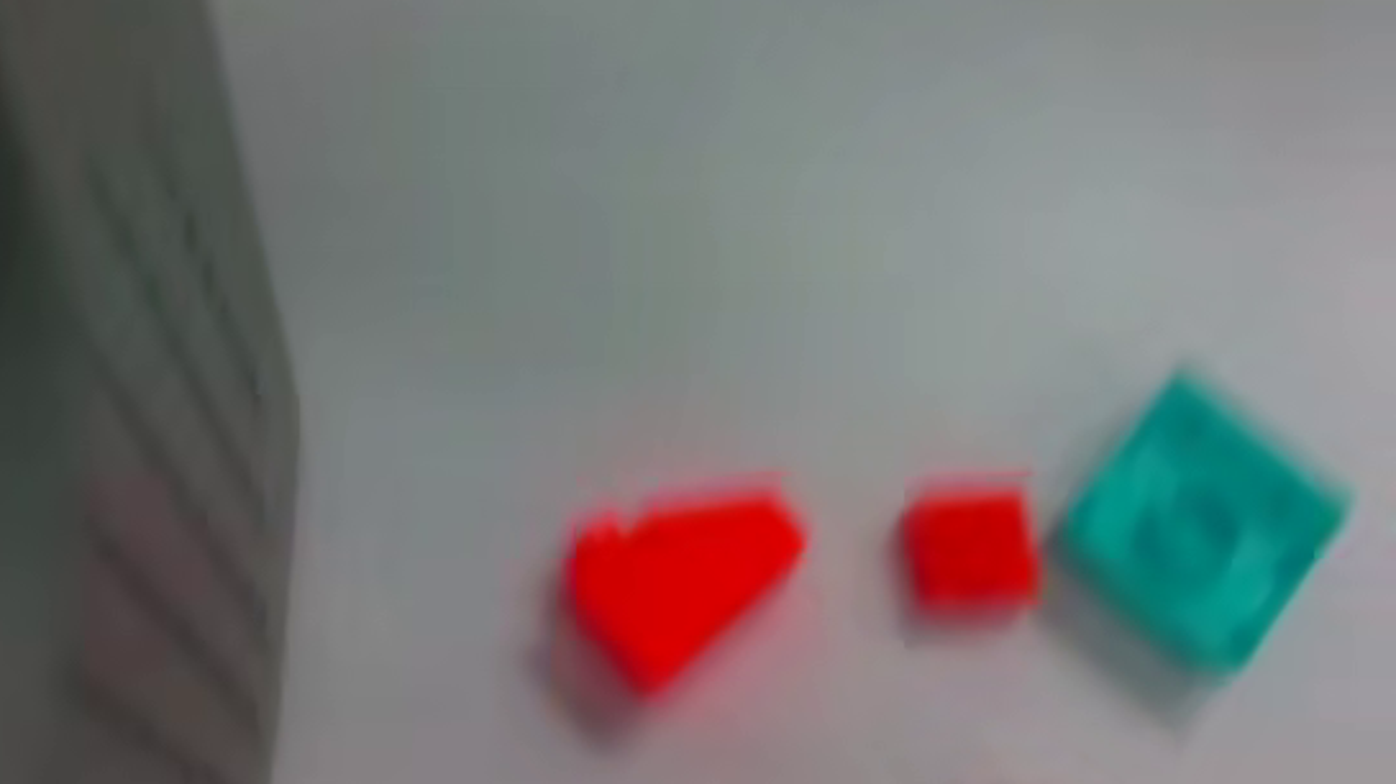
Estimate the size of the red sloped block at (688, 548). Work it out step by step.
Physical size: about 3.1 cm
Opposite edges: (590, 637), (750, 493)
Apparent size = sqrt((750 - 590)^2 + (637 - 493)^2) = 215 px
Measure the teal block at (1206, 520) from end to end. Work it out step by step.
Physical size: about 3.5 cm
Opposite edges: (1131, 619), (1268, 441)
Apparent size = sqrt((1268 - 1131)^2 + (619 - 441)^2) = 225 px
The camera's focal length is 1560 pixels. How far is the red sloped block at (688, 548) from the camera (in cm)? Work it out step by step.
Depth = focal length * physical size / apparent size = 1560 * 3.1 / 215 = 22.5 cm
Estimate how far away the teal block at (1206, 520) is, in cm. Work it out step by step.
Depth = focal length * physical size / apparent size = 1560 * 3.5 / 225 = 24.3 cm
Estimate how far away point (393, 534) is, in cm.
23.9
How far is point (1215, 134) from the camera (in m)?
0.271
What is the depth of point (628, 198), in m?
0.262
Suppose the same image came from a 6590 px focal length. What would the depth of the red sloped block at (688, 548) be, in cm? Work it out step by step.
Depth = focal length * physical size / apparent size = 6590 * 3.1 / 215 = 95.0 cm
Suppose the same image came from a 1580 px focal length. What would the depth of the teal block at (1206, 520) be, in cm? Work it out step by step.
Depth = focal length * physical size / apparent size = 1580 * 3.5 / 225 = 24.6 cm
